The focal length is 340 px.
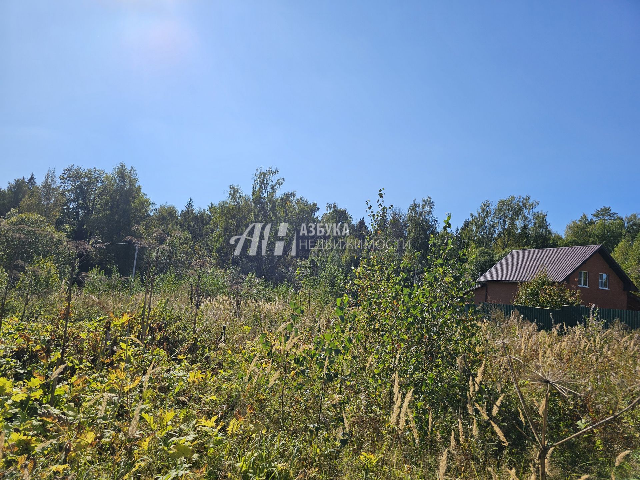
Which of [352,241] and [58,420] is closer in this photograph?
[58,420]

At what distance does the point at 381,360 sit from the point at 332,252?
1680 centimetres

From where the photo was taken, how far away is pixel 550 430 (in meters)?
3.68

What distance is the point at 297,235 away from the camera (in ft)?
128

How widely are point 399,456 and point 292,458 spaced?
0.82 m

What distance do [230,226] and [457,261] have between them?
107 feet

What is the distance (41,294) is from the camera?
753 centimetres

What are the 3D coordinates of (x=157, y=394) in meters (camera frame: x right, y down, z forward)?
(-1.41, 1.34, 2.99)

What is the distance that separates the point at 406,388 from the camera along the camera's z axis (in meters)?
3.21

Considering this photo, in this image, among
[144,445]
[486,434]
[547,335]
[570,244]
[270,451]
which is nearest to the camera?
[144,445]

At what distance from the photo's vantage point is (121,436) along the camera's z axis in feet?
7.22

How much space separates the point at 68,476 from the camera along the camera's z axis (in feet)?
6.14

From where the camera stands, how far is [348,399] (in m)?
3.27

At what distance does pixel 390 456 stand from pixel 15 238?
512 centimetres

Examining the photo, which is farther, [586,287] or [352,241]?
[586,287]

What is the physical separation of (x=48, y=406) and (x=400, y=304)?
2.99 m

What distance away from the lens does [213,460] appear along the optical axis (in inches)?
88.5

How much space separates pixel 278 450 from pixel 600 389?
12.6ft

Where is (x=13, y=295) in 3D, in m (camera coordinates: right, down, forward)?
(-6.57, 1.19, 7.39)

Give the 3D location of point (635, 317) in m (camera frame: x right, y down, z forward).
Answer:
(12.45, 3.06, 13.62)

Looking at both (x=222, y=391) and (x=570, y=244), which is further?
(x=570, y=244)

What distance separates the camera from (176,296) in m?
9.47

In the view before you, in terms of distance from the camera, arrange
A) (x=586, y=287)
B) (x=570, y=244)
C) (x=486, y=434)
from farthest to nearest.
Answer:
(x=570, y=244)
(x=586, y=287)
(x=486, y=434)
